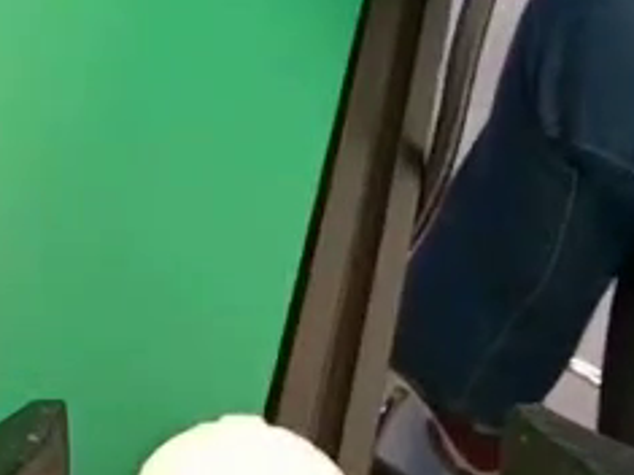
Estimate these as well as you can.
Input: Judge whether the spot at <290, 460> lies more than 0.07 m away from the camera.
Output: yes
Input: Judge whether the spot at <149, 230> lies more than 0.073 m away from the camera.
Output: yes
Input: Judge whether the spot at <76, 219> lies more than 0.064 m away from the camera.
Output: yes
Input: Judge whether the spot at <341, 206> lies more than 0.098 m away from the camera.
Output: yes
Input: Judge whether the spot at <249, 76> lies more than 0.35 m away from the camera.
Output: no
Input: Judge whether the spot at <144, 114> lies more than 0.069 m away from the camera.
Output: yes
